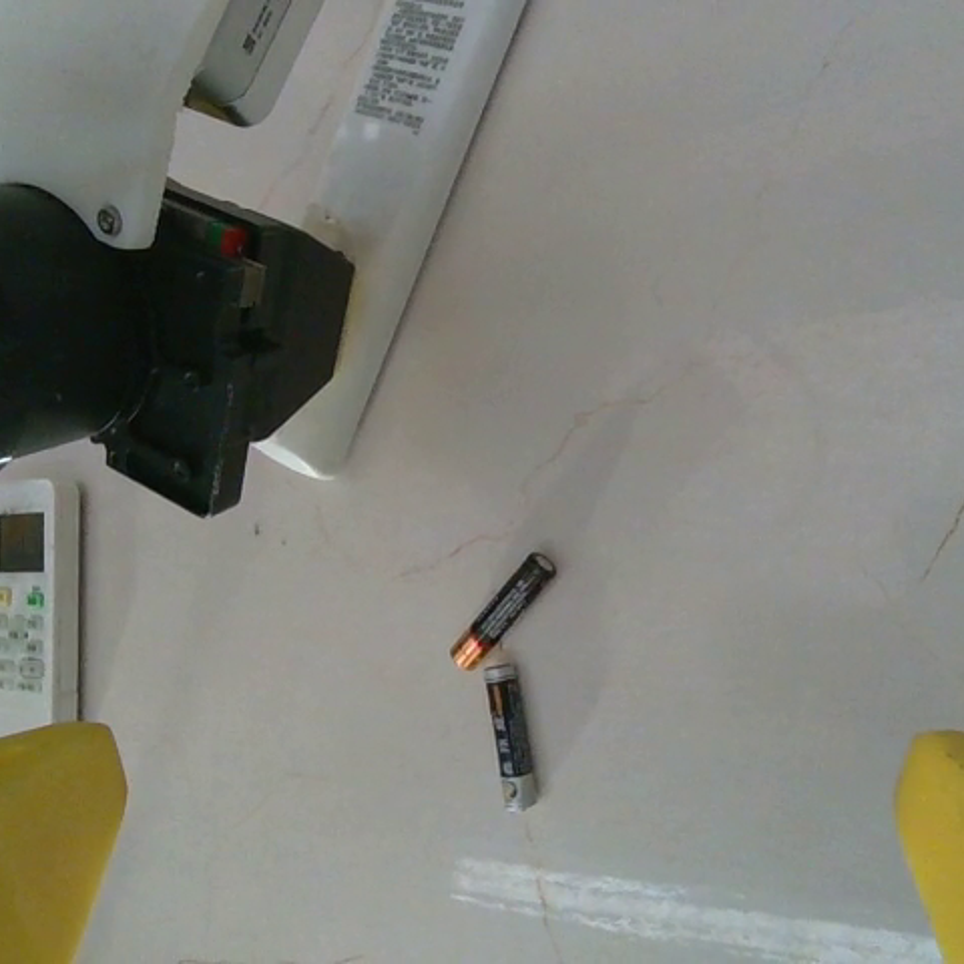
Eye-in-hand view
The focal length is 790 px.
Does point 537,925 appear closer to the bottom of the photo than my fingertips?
yes
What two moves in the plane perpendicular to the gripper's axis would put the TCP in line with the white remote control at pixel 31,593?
left: 20.9 centimeters, then down: 12.6 centimeters
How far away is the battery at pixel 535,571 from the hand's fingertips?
about 14.3 centimeters
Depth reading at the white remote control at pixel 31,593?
about 34.4 centimeters
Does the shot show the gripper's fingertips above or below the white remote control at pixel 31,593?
below
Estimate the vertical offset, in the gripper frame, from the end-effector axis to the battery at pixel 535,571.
down: 5.8 centimeters
